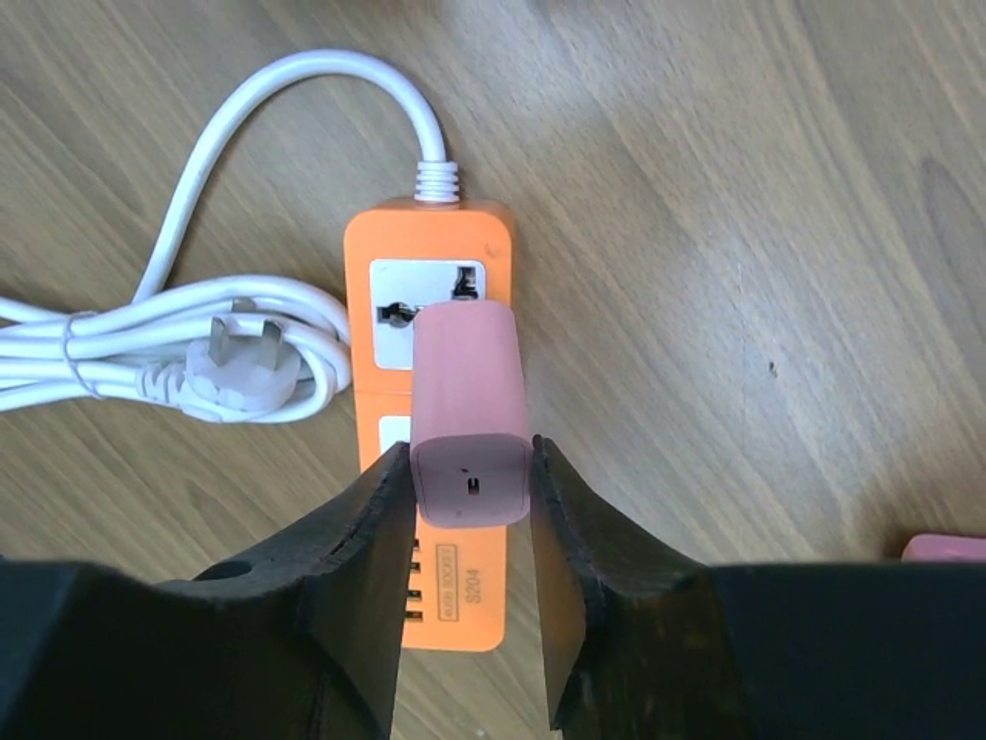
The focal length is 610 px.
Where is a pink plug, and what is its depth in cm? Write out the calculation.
Pixel: (467, 386)
Endpoints: (470, 299), (470, 528)
Span in the image = 528 - 299 = 229 px
Real span: about 5.7 cm
Depth = focal length * real span / span in the image = 610 * 5.7 / 229 = 15.2 cm
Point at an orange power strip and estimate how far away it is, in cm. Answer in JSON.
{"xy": [370, 255], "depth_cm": 17.3}
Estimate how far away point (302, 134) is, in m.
0.196
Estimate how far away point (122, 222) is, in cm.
21.5
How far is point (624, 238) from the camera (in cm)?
19.5
